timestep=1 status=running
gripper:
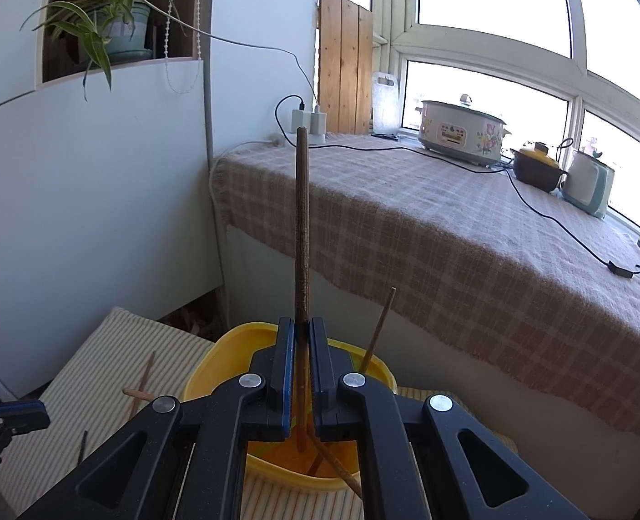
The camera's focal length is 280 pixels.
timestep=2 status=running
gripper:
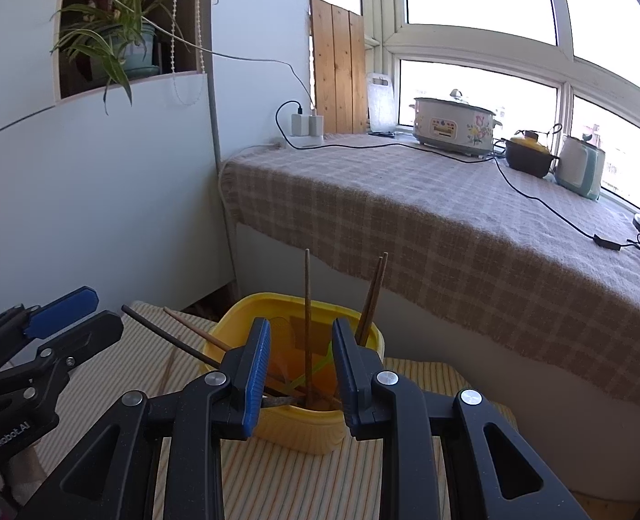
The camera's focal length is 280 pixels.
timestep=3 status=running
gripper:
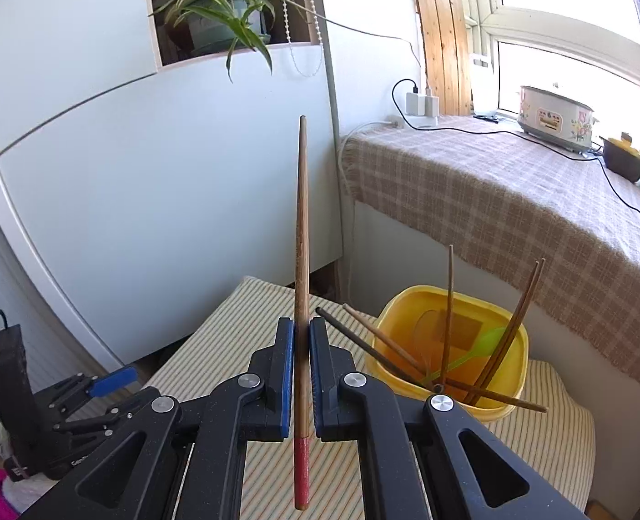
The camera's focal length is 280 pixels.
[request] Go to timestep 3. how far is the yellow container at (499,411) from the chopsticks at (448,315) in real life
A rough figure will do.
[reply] Going straight from the chopsticks at (448,315) to the yellow container at (499,411) covers 11 cm.
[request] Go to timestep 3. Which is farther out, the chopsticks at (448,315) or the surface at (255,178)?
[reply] Between the chopsticks at (448,315) and the surface at (255,178), the more distant from the lens is the surface at (255,178).
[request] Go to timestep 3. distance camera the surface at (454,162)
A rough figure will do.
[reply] The camera is separated from the surface at (454,162) by 37 cm.
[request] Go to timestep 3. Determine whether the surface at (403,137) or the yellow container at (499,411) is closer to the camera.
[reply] Between the yellow container at (499,411) and the surface at (403,137), the nearer to the camera turns out to be the yellow container at (499,411).
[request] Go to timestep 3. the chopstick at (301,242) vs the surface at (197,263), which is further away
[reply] Between the chopstick at (301,242) and the surface at (197,263), the object deeper in the scene is the surface at (197,263).
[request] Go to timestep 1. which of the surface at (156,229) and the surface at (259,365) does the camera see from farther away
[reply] Measured from the camera, the farther of the surface at (156,229) and the surface at (259,365) is the surface at (156,229).
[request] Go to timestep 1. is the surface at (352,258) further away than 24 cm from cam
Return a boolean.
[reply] true
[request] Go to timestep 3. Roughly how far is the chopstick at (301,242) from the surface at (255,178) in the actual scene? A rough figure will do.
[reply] Straight-line distance, the chopstick at (301,242) to the surface at (255,178): 39 cm.
